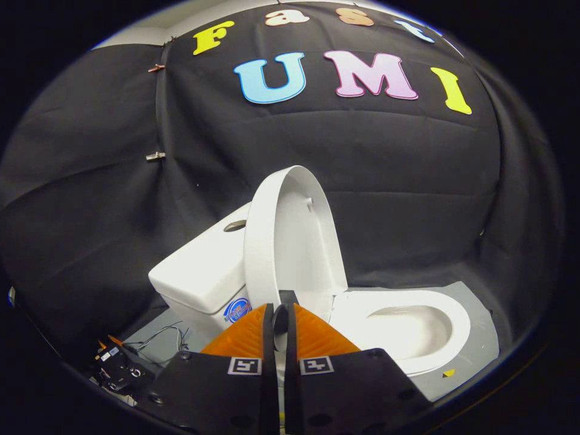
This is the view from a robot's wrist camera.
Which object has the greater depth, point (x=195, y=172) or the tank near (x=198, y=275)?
point (x=195, y=172)
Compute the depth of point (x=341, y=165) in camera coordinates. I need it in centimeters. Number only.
72.4
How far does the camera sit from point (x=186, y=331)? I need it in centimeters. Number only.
74.6
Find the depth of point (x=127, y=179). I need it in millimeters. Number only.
667
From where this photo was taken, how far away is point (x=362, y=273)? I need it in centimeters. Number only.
94.2
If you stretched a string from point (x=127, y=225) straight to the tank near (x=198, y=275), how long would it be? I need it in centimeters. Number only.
83.7
